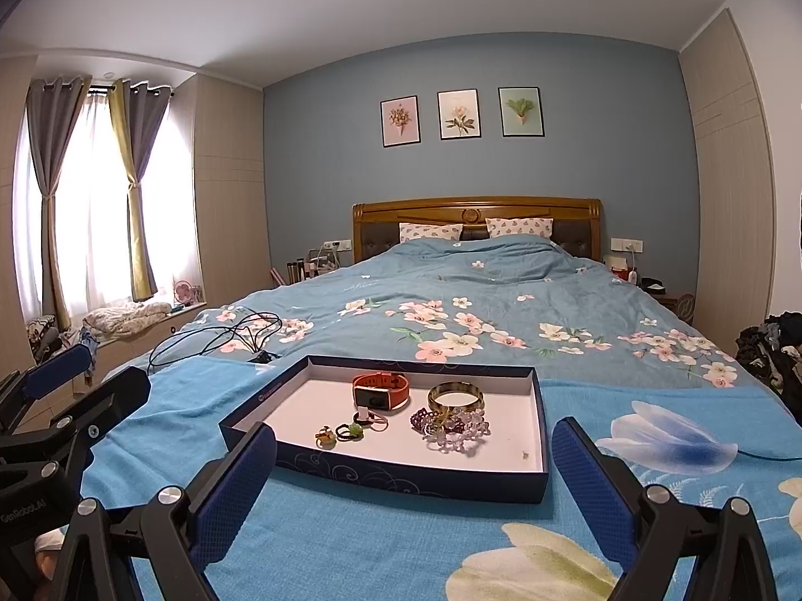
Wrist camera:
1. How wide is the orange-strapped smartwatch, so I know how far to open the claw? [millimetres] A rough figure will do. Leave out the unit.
62
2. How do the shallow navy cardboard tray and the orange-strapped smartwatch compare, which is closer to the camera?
shallow navy cardboard tray
